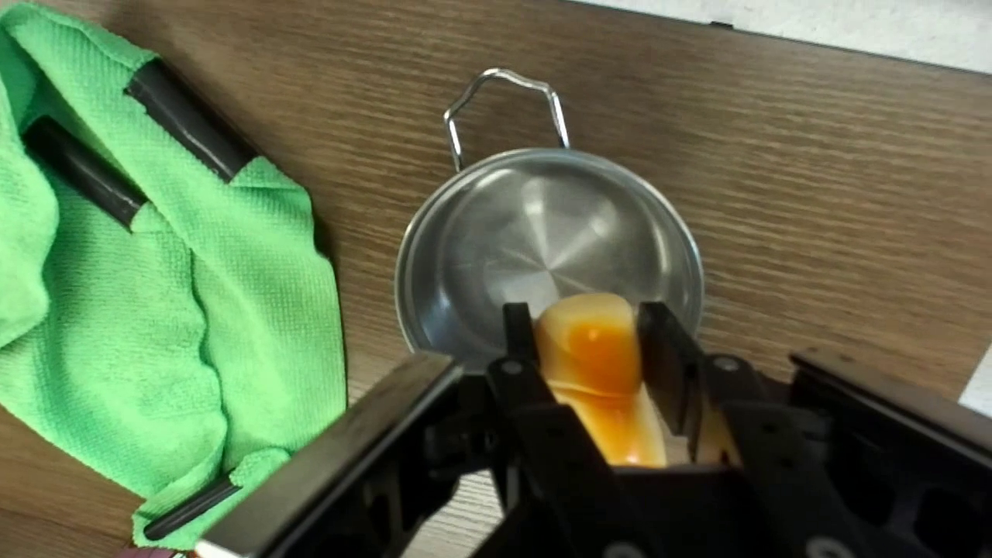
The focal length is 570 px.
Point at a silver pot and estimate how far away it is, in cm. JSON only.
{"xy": [545, 227], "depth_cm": 21.0}
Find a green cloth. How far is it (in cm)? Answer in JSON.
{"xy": [173, 353], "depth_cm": 24.1}
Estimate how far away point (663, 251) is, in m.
0.20
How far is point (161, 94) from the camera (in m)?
0.20
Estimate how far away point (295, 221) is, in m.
0.22
